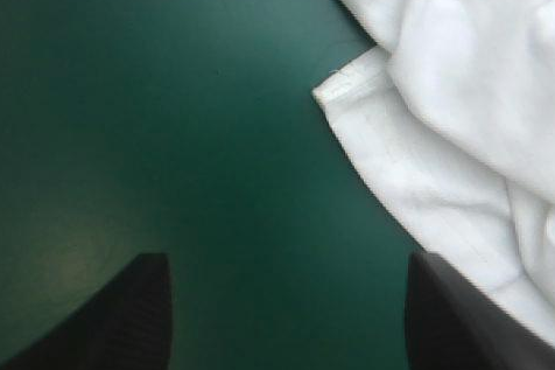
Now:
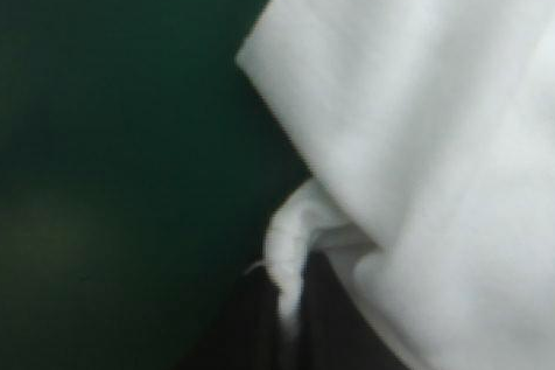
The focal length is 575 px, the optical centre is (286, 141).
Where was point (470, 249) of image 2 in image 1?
[434, 52]
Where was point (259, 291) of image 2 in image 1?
on the gripper
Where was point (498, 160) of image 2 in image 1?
[443, 13]
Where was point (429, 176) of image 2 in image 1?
[412, 18]
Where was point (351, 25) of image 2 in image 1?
out of view
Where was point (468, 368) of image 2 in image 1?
[439, 113]
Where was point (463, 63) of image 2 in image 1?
out of view
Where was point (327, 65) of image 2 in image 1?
out of view
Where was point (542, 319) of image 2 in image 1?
[472, 86]
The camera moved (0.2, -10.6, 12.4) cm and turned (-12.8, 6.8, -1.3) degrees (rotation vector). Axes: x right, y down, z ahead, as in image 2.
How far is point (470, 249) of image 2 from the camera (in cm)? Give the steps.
In image 1: (434, 52)
Lens distortion: small
With the camera's turn undone = (434, 52) rotated by (12.8, -6.8, 1.3) degrees = (373, -80)
Parallax in y = -80 − 249 = -329 px
Pixels from centre = -80 − 141 = -221 px
Depth = (focal length × move down − pixels from centre × move ahead) ÷ parallax = (575 × (-10.6) − (-221) × 12.4) ÷ (-329) = (-6095 − (-2740.4)) ÷ (-329) = -3354.6 ÷ (-329) = 10.2 cm
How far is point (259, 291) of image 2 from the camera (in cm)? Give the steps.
In image 1: it moves with the camera, so can't triangulate
Estimated depth ≈ 9.7 cm
